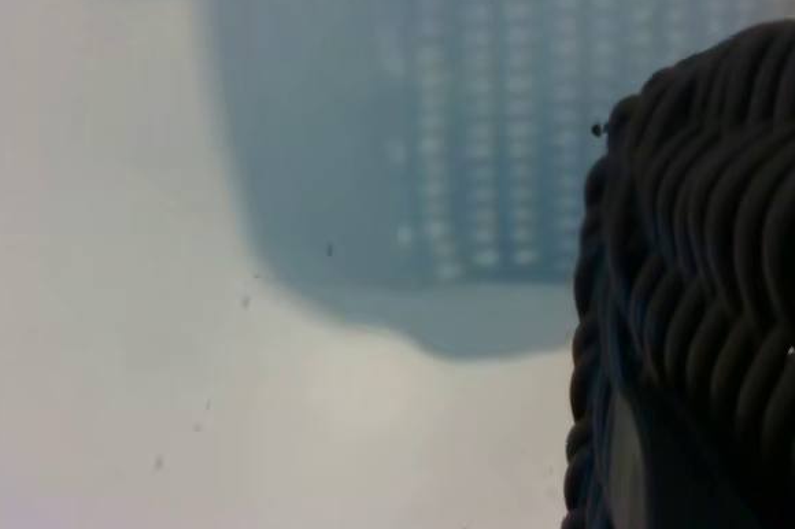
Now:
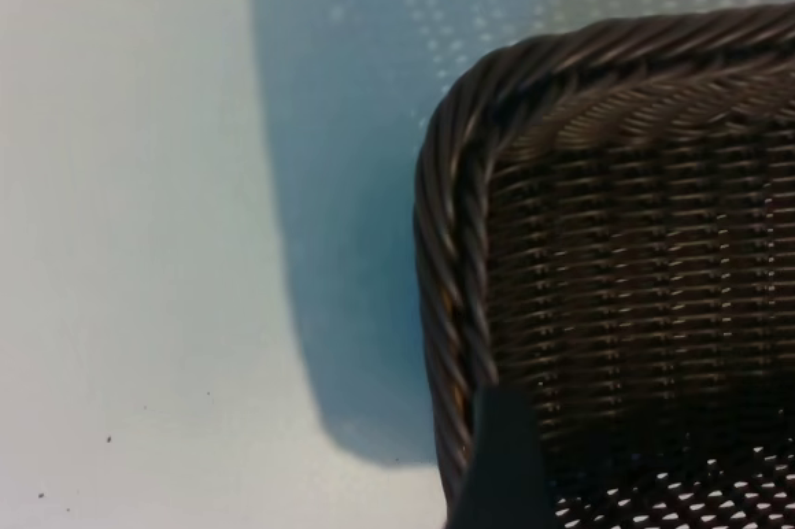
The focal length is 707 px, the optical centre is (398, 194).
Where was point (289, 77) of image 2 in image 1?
out of view
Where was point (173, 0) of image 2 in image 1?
out of view
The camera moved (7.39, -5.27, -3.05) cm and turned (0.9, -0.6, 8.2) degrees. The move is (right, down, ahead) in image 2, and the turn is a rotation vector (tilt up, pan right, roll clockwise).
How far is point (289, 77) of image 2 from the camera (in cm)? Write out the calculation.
Match in image 1: out of view, so can't triangulate
Estimated depth ≈ 20.5 cm
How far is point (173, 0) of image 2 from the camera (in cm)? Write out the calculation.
Match in image 1: out of view, so can't triangulate
Estimated depth ≈ 19.2 cm
